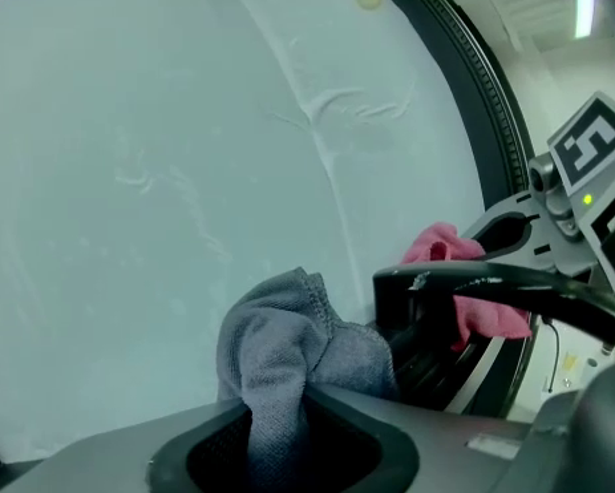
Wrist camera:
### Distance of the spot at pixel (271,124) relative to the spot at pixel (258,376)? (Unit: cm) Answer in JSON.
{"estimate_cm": 16.2}

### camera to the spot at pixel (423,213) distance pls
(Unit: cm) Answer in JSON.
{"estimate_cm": 22.4}

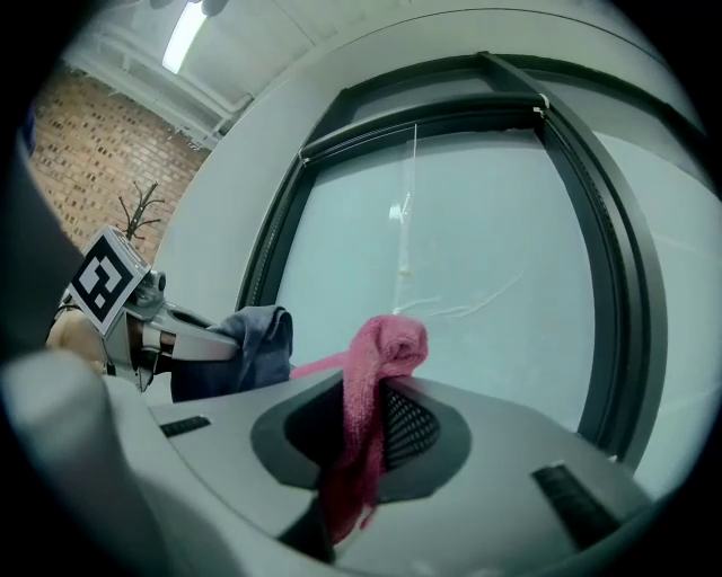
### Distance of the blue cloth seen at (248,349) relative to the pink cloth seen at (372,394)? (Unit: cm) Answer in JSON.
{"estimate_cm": 15.4}

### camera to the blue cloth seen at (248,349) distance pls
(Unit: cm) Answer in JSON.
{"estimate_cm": 16.4}

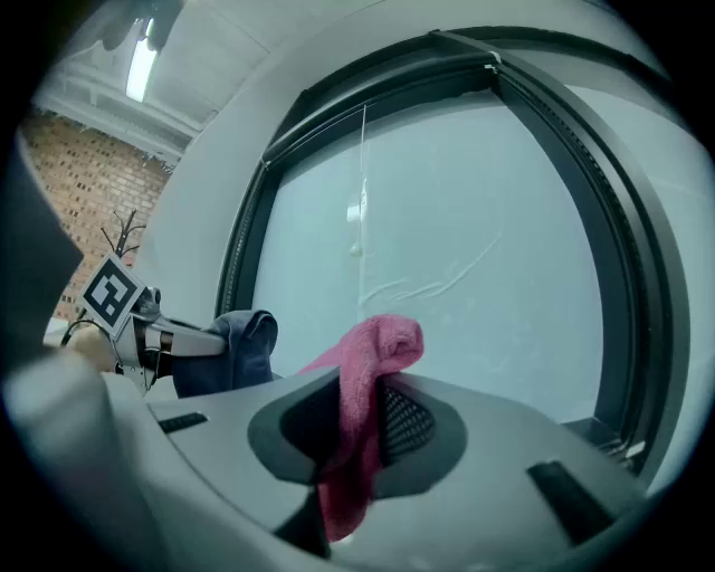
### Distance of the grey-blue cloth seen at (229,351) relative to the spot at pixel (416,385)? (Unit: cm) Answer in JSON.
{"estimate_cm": 22.2}

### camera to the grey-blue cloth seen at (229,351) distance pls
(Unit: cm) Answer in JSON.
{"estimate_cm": 17.7}

